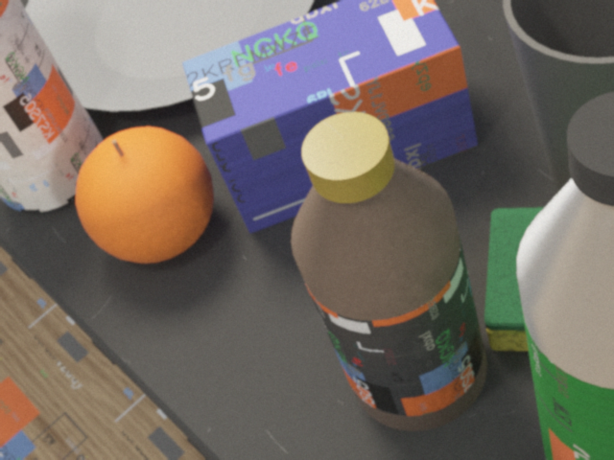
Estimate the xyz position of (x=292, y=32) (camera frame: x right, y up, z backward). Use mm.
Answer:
(-7, 99, -528)

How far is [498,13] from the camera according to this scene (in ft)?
1.988

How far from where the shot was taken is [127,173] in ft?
1.682

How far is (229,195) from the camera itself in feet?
1.883

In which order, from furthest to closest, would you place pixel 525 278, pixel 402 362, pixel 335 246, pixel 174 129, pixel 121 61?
pixel 121 61
pixel 174 129
pixel 402 362
pixel 335 246
pixel 525 278

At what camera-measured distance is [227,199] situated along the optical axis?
572 mm

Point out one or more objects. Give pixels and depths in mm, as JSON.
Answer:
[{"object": "bottle", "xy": [388, 277], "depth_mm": 377}]

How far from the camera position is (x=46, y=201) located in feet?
1.923

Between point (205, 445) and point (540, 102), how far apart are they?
0.215 m

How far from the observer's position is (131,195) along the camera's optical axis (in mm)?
510

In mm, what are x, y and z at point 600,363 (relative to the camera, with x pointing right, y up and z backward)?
(87, -40, -315)

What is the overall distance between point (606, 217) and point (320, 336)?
0.235 metres

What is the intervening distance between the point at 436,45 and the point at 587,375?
219 mm

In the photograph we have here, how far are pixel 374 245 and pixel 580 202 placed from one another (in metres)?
0.093

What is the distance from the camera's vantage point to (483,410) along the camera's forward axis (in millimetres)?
463

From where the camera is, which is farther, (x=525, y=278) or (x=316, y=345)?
(x=316, y=345)

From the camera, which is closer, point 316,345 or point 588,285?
point 588,285

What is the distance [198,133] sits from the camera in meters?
0.607
